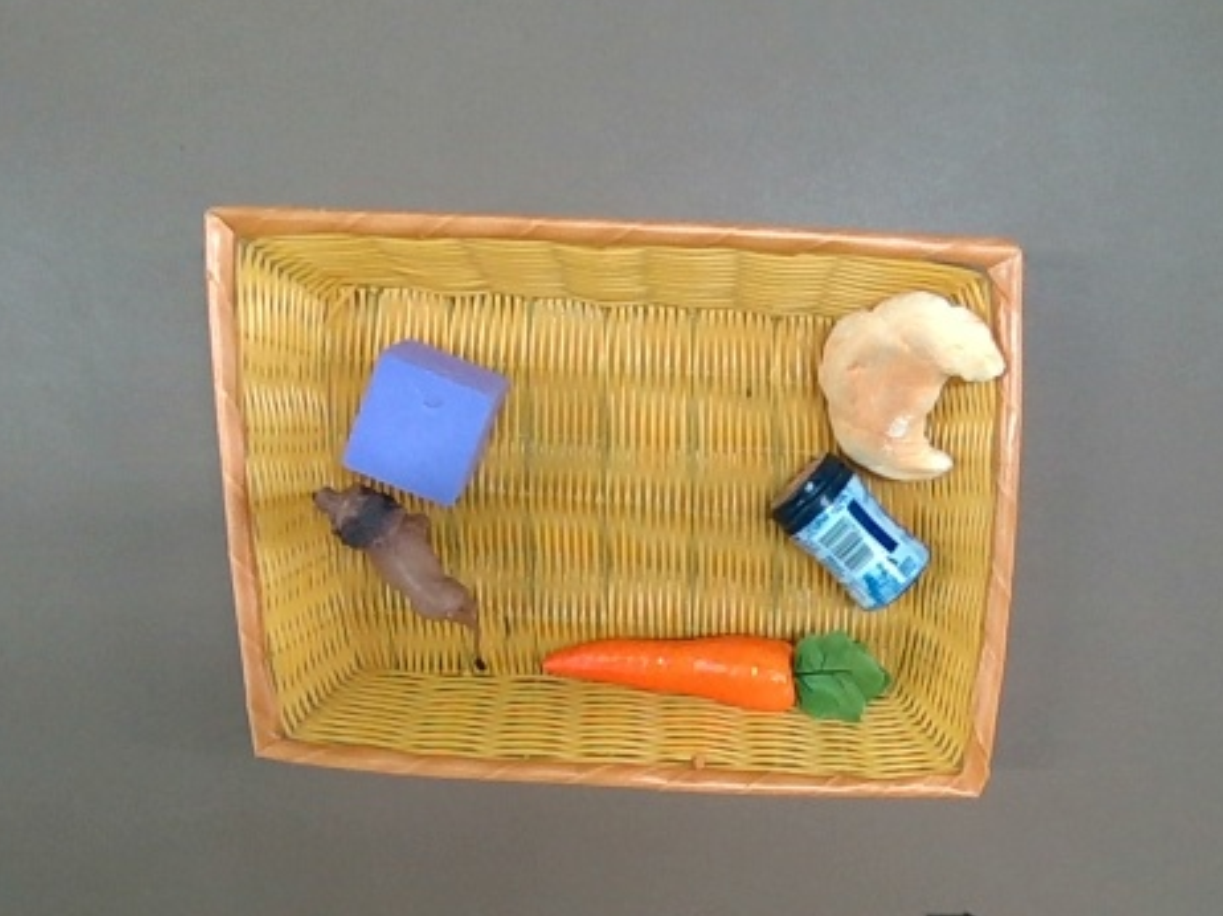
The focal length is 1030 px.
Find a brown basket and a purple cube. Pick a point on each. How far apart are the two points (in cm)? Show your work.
Brown basket: pixel (655, 345), depth ≈ 54.9 cm
Purple cube: pixel (432, 403), depth ≈ 50.1 cm
Offset across the image ≈ 11.4 cm
Depth offset = 54.9 - 50.1 = 4.8 cm
Distance = √(offset across the image² + depth offset²) = √(11.4² + 4.8²) = 12.4 cm
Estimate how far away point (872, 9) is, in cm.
51.8
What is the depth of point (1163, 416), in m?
0.56
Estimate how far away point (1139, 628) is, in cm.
57.9
